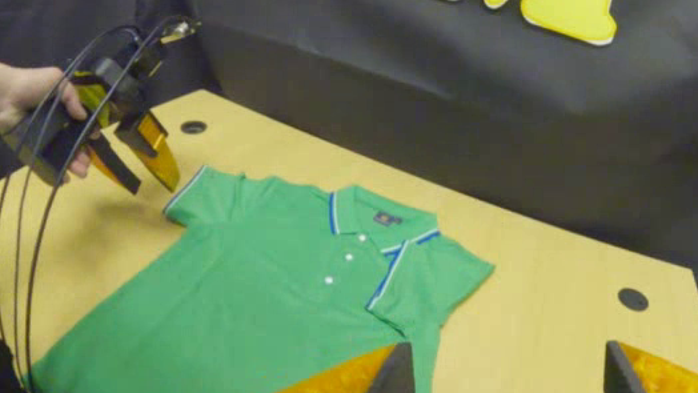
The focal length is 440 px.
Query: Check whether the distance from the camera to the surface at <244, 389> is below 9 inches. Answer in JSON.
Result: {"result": false}
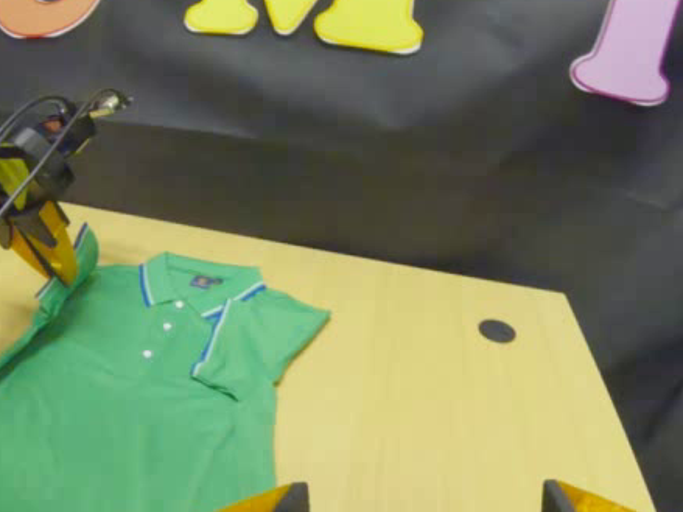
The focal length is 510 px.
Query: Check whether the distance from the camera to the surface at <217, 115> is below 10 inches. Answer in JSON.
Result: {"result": false}
